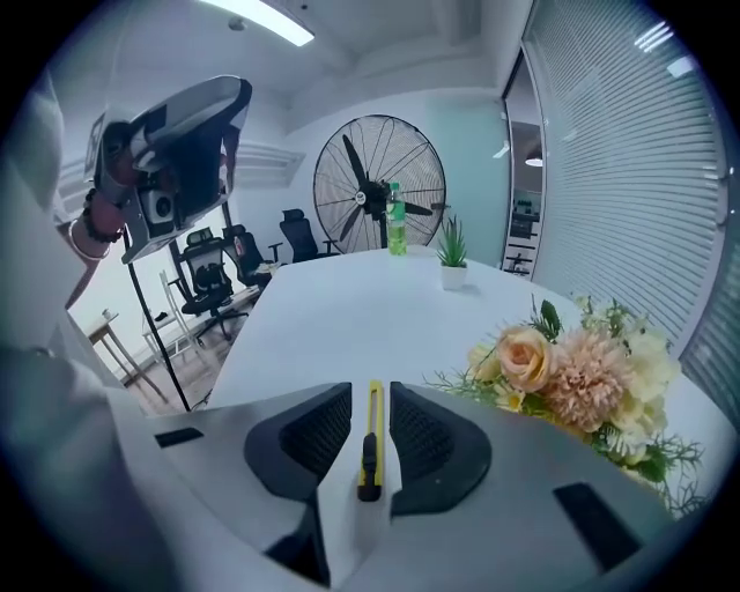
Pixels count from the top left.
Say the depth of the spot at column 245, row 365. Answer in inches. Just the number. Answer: 7.5
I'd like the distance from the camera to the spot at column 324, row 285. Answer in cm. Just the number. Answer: 41.6
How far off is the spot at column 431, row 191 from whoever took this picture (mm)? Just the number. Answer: 642
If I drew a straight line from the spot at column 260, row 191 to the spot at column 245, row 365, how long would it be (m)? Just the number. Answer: 2.998
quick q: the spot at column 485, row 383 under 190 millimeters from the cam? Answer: yes
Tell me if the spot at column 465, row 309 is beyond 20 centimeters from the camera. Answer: yes
